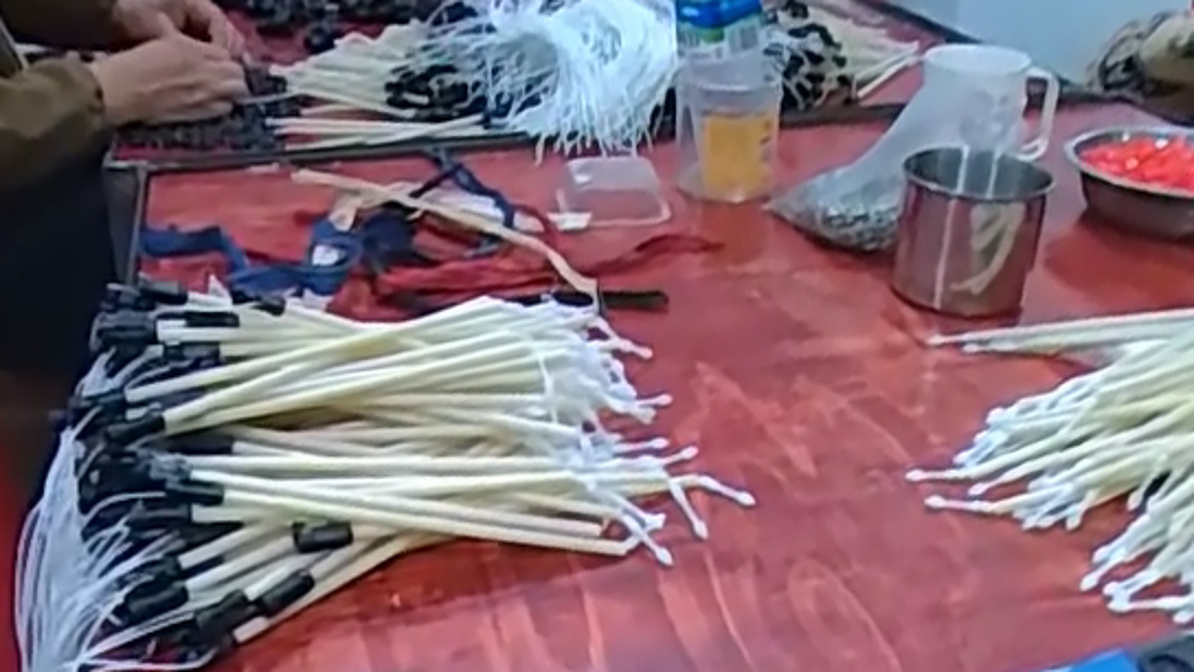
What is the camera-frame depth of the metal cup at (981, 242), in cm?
82.0
